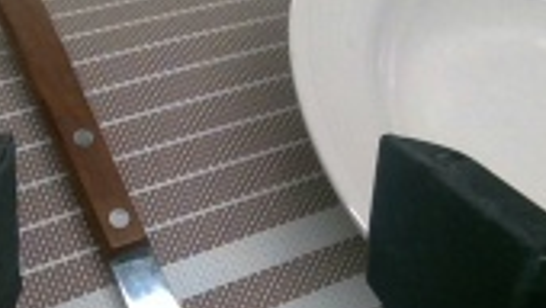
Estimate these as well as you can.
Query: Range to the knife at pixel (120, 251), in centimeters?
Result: It's about 19.3 cm away.
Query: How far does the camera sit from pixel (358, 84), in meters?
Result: Its depth is about 0.223 m.
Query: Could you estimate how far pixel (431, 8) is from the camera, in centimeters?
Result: Somewhere near 26.9 cm.
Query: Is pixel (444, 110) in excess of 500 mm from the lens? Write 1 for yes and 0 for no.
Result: 0
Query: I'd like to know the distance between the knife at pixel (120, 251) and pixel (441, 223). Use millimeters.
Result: It comes to 118 mm.
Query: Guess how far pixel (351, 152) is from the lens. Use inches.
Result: 8.0 in, roughly.
